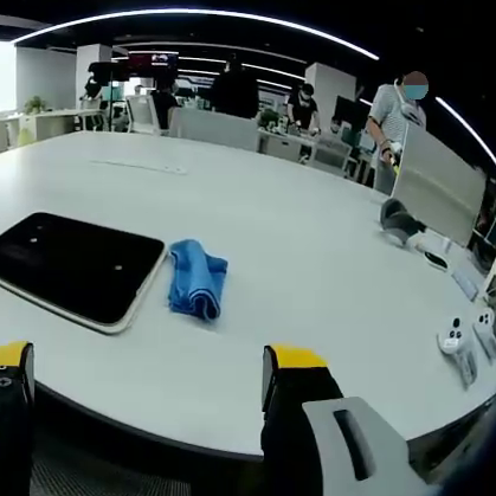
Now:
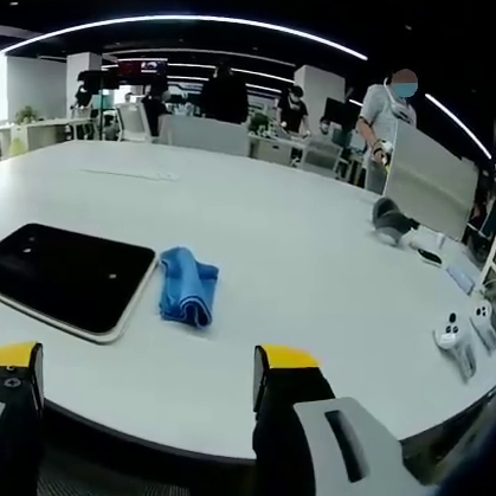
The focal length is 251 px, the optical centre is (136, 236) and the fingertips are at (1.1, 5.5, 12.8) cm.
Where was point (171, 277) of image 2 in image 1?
[180, 269]
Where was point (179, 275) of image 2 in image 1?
[188, 268]
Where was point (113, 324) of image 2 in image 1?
[120, 315]
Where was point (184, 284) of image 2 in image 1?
[193, 277]
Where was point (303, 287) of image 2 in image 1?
[310, 284]
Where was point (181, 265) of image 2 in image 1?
[190, 258]
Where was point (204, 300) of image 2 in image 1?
[213, 292]
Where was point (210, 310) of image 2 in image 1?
[219, 303]
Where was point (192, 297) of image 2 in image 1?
[201, 290]
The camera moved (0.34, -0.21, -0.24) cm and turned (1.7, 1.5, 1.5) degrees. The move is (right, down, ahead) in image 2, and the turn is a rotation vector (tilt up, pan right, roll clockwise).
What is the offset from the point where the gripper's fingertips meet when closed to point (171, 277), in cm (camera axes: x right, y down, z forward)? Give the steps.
In image 1: (180, 269)
Lens distortion: small
Without the rotation = (180, 269) rotated by (-1.7, -1.5, -1.5) degrees = (174, 275)
Disparity in x = 174 - 171 = 3 px, too small to triangulate
Estimated depth ~ 26.8 cm
Right of the camera = (x - centre x) * depth / focal length = (171 - 136) * 26.8 / 251 = 3.7 cm
Down from the camera = (y - centre y) * depth / focal length = (277 - 236) * 26.8 / 251 = 4.4 cm
Offset = (right, down, depth) - fingertips = (3.7, 4.4, 26.8) - (1.1, 5.5, 12.8) = (2.6, -1.1, 14.0) cm
Would closing now pinch that exact spot? no
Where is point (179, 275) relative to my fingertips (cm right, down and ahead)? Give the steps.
In image 1: (188, 268)
Lens distortion: small
Without the rotation = (188, 268) rotated by (-1.7, -1.5, -1.5) degrees = (182, 274)
Disparity in x = 182 - 179 = 3 px, too small to triangulate
Estimated depth ~ 25.9 cm
Right of the camera ~ 4.5 cm
Down from the camera ~ 4.2 cm
Offset = (right, down, depth) - fingertips = (4.5, 4.2, 25.9) - (1.1, 5.5, 12.8) = (3.4, -1.3, 13.1) cm
Would closing now pinch that exact spot? no
